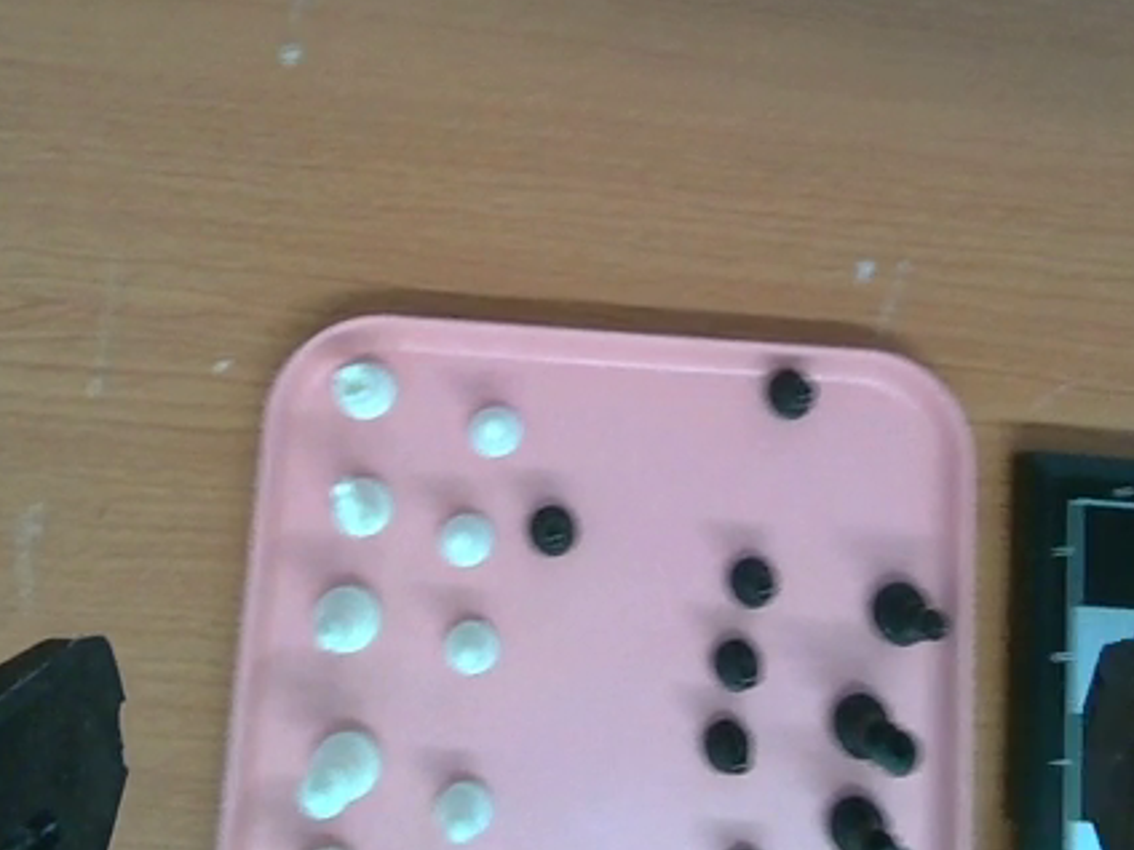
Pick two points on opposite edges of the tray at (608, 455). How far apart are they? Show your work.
True size: about 22.3 cm
Edges: (242, 638), (972, 645)
Size in the image = sqrt((972 - 242)^2 + (645 - 638)^2) = 730 px
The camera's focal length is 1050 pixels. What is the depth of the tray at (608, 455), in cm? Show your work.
Depth = focal length * true size / size in the image = 1050 * 22.3 / 730 = 32.1 cm
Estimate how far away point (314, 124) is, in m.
0.347
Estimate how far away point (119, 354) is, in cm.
33.2
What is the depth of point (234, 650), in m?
0.319
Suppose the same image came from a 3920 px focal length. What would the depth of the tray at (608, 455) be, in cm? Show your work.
Depth = focal length * true size / size in the image = 3920 * 22.3 / 730 = 119.7 cm
